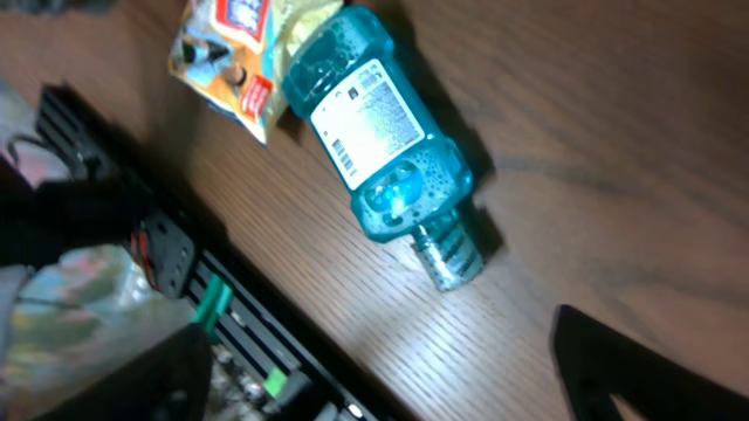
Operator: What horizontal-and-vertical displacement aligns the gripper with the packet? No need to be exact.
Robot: left 9 cm, up 7 cm
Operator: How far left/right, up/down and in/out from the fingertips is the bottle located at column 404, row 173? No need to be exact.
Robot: right 2 cm, up 0 cm, forward 12 cm
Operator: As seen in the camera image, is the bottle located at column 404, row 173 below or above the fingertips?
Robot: above
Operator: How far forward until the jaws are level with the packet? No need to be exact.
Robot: 23 cm
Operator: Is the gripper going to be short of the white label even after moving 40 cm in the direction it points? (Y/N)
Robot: N
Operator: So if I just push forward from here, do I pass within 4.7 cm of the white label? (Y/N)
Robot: Y
